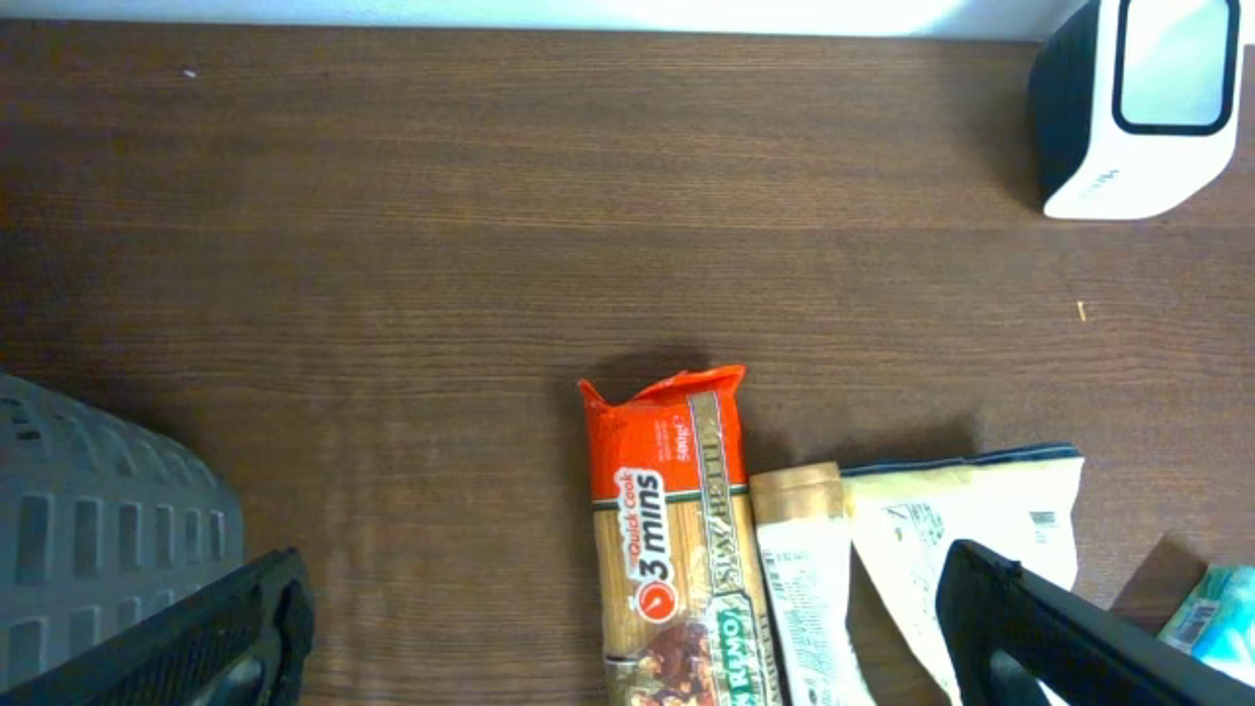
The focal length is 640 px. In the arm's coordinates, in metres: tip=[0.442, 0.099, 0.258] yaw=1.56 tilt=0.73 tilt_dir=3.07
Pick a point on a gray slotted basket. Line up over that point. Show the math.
Gray slotted basket: at (120, 512)
Going straight down, the gripper lands at: (602, 547)
Gap right in the image ~ -0.180 m
Gap up in the image ~ 0.013 m
Image right, in the arm's axes = (cos(yaw), sin(yaw)) = (cos(1.56), sin(1.56)) = (0.011, 1.000)
Image up, in the arm's axes = (-sin(yaw), cos(yaw)) = (-1.000, 0.011)
Move = gap right * image right + gap up * image up = -0.180 * (0.011, 1.000) + 0.013 * (-1.000, 0.011) = (-0.015, -0.180) m
Target = tip + move = (0.442, 0.099) + (-0.015, -0.180) = (0.427, -0.081) m
Distance to move = sqrt((-0.015)**2 + (-0.180)**2) = 0.181 m
Lined up to begin with (within 0.02 m)? 0.181 >= 0.02, so no
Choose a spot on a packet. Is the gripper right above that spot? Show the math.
Packet: at (687, 628)
Going straight down, the gripper lands at: (602, 547)
Gap right in the image ~ 0.042 m
Gap up in the image ~ -0.038 m
Image right, in the arm's axes = (cos(yaw), sin(yaw)) = (cos(1.56), sin(1.56)) = (0.011, 1.000)
Image up, in the arm's axes = (-sin(yaw), cos(yaw)) = (-1.000, 0.011)
Move = gap right * image right + gap up * image up = 0.042 * (0.011, 1.000) + (-0.038) * (-1.000, 0.011) = (0.038, 0.042) m
Target = tip + move = (0.442, 0.099) + (0.038, 0.042) = (0.480, 0.141) m
Distance to move = sqrt(0.038**2 + 0.042**2) = 0.057 m
Lined up (within 0.02 m)? 0.057 >= 0.02, so no
